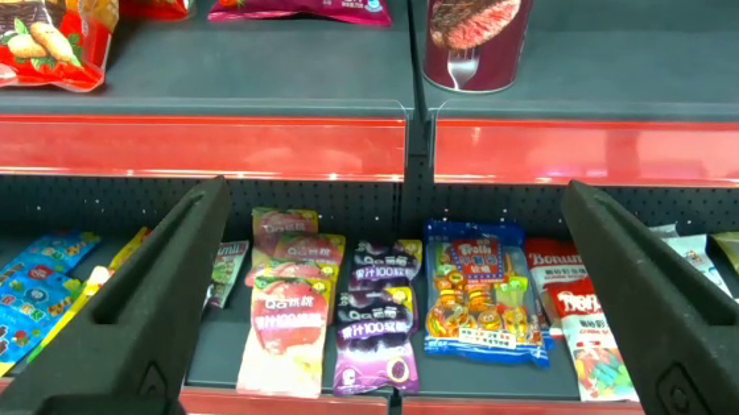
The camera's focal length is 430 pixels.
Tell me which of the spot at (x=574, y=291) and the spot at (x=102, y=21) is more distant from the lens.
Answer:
That would be the spot at (x=574, y=291).
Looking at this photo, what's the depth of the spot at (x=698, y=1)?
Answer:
Maybe 17 in.
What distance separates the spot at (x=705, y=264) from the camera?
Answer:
Approximately 25 in.
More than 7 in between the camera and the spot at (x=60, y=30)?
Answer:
yes
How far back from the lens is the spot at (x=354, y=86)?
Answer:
Approximately 12 in.
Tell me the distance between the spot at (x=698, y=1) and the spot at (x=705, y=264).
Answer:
Estimated: 16 in.
